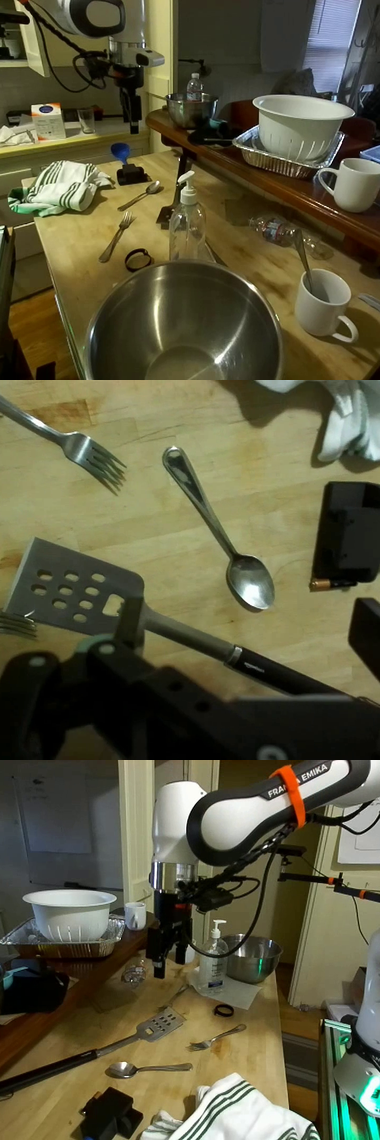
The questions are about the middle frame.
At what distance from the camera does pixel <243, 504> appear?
0.402 m
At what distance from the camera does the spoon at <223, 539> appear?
0.403 m
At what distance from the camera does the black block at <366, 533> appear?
0.381 m
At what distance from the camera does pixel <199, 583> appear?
0.424 m
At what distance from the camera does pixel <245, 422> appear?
0.376 m
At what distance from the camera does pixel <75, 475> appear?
0.371 m
